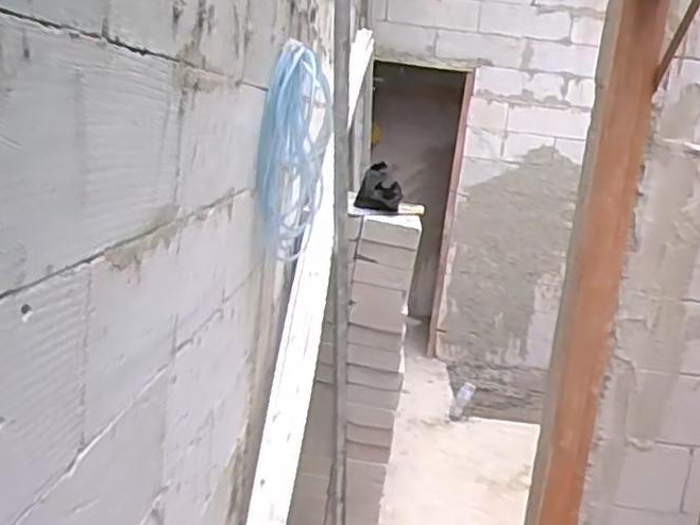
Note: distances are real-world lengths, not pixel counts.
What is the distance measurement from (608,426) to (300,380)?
2.798 feet

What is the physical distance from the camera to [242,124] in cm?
130.0

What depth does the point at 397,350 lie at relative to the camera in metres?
2.498

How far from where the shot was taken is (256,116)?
1394mm

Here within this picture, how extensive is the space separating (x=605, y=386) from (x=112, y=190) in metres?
1.520

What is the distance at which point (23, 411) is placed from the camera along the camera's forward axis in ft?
1.936

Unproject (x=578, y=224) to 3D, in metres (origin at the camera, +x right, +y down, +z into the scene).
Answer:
(0.600, -0.099, 1.807)

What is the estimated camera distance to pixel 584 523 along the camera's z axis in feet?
6.415

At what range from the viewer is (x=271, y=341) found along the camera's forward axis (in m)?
1.958

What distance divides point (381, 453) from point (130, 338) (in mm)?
1886

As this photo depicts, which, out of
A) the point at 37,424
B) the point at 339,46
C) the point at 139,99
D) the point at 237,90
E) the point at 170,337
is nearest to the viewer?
the point at 37,424

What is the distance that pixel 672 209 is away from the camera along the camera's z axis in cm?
175.9

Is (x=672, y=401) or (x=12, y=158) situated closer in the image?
(x=12, y=158)

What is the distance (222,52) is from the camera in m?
1.068

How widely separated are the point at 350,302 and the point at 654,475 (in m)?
1.064

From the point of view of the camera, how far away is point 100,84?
65.4 centimetres

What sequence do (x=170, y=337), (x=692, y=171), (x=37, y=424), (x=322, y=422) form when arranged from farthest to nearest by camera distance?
(x=322, y=422), (x=692, y=171), (x=170, y=337), (x=37, y=424)

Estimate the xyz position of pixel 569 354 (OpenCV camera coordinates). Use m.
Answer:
(0.566, 0.237, 1.772)

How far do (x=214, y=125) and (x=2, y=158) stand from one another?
23.51 inches

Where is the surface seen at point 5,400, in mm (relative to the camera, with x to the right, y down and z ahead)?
(-264, 106, 559)

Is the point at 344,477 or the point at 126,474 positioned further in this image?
the point at 344,477

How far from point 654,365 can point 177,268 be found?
4.520 feet

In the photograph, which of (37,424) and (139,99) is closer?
(37,424)
